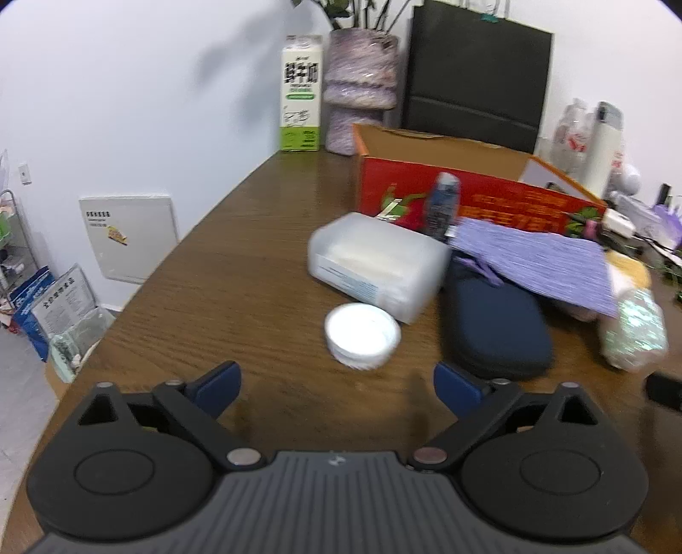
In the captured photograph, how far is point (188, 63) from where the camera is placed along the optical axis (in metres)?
0.55

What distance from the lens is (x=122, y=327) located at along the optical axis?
189 millimetres

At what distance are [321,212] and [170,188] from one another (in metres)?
0.62

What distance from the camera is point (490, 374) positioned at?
0.16 meters

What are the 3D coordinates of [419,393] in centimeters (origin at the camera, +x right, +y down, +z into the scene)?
(4.6, 6.0, 16.7)

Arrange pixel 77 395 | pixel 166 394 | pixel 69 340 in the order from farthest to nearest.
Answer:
1. pixel 69 340
2. pixel 77 395
3. pixel 166 394

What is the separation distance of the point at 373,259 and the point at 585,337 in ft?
0.63

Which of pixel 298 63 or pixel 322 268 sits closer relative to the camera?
pixel 322 268

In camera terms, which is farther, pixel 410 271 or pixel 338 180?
pixel 338 180

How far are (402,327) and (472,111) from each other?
46.8 cm

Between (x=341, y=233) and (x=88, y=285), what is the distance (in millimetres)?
1311

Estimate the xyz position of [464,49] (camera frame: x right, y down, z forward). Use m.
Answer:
(0.220, -0.409, 0.407)

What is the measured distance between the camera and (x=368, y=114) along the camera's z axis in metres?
0.50

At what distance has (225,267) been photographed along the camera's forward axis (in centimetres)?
25.2

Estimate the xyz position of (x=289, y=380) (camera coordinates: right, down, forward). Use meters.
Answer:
(-0.027, 0.053, 0.171)

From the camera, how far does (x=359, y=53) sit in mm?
423

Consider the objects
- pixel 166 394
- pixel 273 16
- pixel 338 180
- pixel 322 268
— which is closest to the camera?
pixel 166 394

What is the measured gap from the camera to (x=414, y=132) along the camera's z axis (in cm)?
46.7

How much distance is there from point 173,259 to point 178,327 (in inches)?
3.65

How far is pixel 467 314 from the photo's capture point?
18.5cm

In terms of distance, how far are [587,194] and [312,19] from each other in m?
0.60

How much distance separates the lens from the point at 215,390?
0.11m
